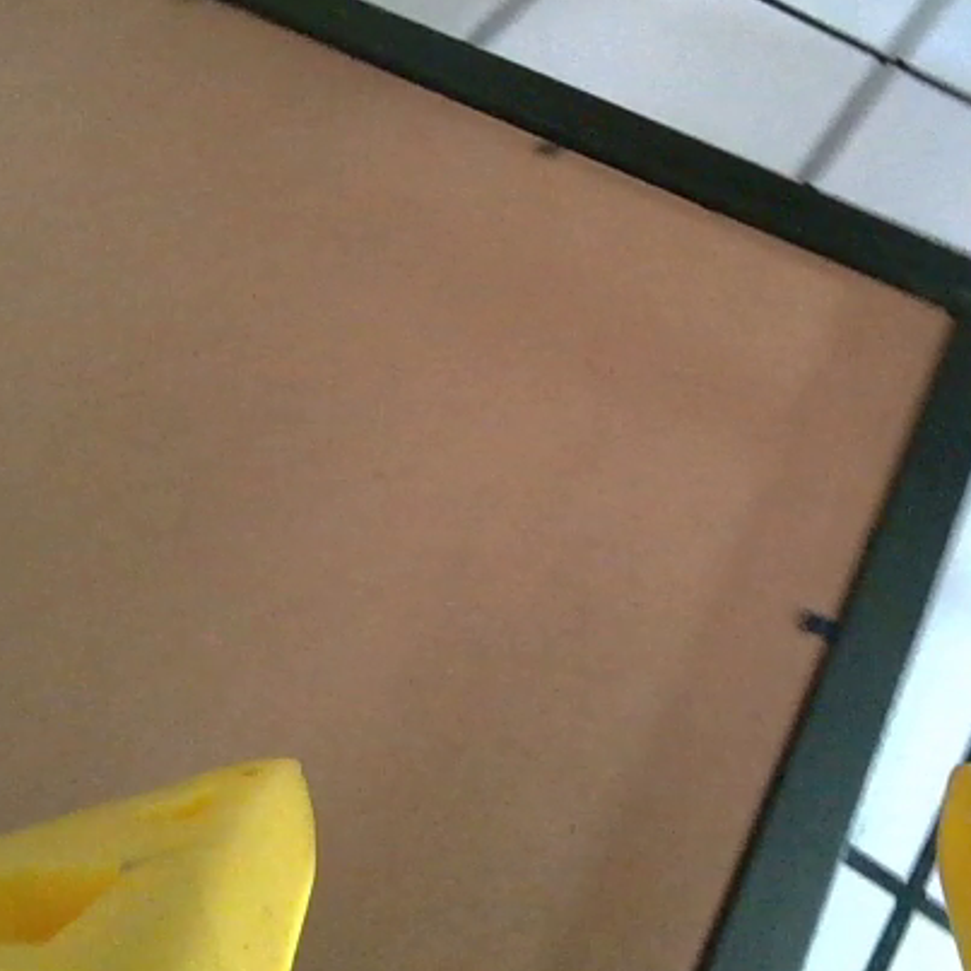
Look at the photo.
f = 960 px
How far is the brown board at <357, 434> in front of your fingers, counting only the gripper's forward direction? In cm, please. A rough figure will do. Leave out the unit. 12
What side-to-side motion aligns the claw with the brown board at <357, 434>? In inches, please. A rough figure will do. 2 left
